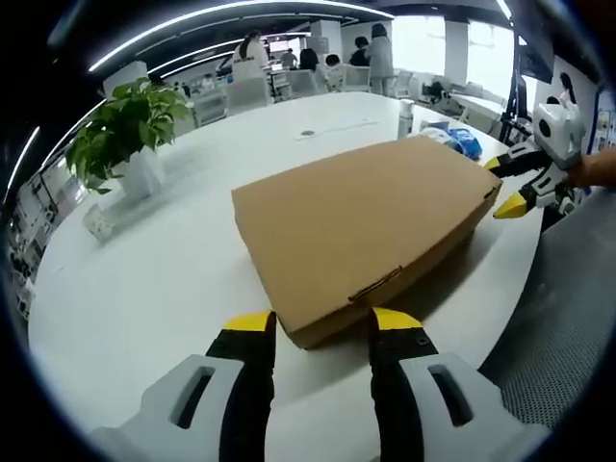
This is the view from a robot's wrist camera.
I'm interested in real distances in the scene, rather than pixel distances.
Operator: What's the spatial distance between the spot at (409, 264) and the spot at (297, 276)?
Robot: About 0.072 m.
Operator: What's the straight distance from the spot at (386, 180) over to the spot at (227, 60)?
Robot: About 6.761 m.
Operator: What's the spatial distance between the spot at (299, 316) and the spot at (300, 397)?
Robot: About 0.107 m.
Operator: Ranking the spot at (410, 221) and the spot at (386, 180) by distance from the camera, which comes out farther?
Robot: The spot at (386, 180).
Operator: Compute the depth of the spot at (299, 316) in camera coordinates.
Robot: About 0.105 m.
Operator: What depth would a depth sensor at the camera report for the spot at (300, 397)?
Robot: About 0.132 m.
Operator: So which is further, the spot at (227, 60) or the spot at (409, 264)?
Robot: The spot at (227, 60).
